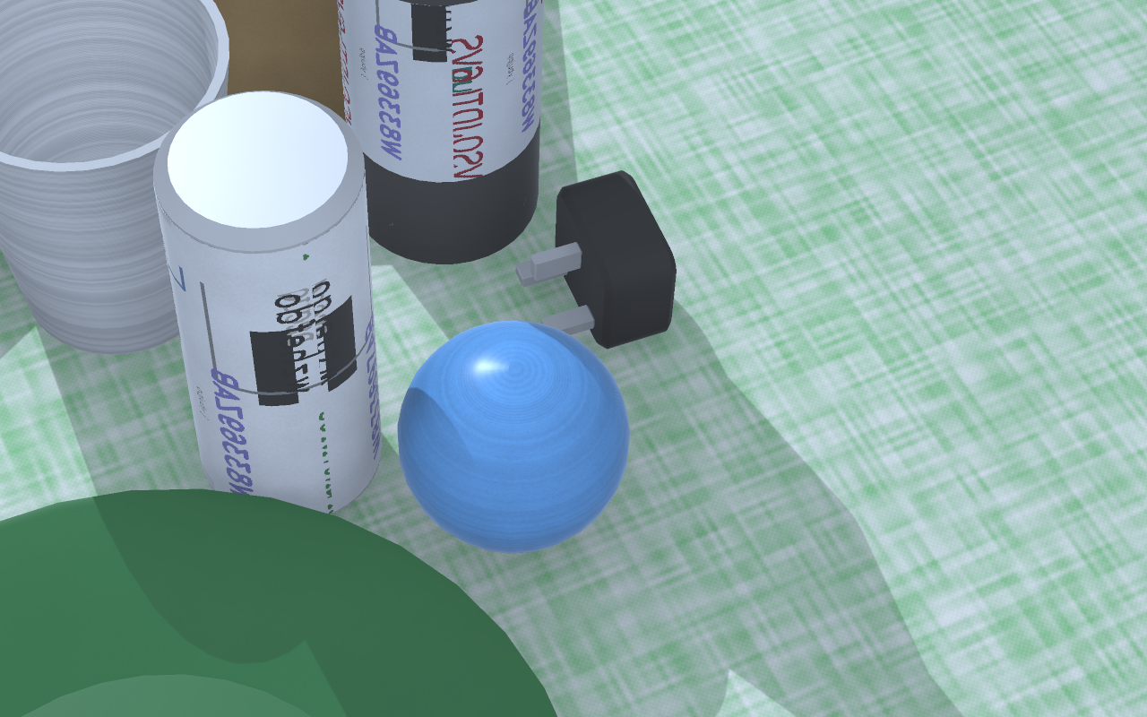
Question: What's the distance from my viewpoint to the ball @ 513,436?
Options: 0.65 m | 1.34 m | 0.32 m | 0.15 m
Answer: 0.65 m

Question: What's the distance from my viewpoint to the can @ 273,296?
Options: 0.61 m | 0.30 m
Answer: 0.61 m

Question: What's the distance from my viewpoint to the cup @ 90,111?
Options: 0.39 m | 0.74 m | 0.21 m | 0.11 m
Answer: 0.74 m

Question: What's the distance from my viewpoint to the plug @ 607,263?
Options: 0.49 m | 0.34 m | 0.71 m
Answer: 0.71 m

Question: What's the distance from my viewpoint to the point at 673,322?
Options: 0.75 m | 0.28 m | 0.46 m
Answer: 0.75 m

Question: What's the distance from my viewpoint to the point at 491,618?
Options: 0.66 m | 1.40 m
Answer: 0.66 m

